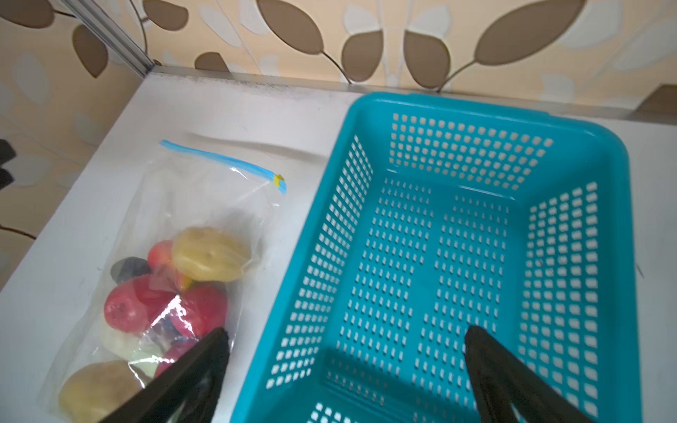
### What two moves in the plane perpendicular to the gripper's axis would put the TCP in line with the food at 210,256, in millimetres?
Go 165 mm to the left and 95 mm down.

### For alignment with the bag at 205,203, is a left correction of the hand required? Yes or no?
yes

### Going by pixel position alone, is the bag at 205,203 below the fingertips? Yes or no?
No.

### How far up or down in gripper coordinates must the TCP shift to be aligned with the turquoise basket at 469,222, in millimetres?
It's 71 mm down.

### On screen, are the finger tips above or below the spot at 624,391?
In the photo, the finger tips are above the spot at 624,391.

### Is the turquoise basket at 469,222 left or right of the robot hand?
Easy: right.

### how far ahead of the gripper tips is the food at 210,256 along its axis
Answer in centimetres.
Around 17.3 cm to go.

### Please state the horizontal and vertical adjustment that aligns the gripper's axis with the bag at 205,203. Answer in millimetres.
The in-plane displacement from the gripper axis to the bag at 205,203 amounts to 229 mm to the left and 85 mm down.

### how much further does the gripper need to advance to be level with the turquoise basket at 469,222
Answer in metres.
0.205 m or so.

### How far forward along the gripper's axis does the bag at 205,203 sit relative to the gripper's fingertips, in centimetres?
29.1 cm or so.

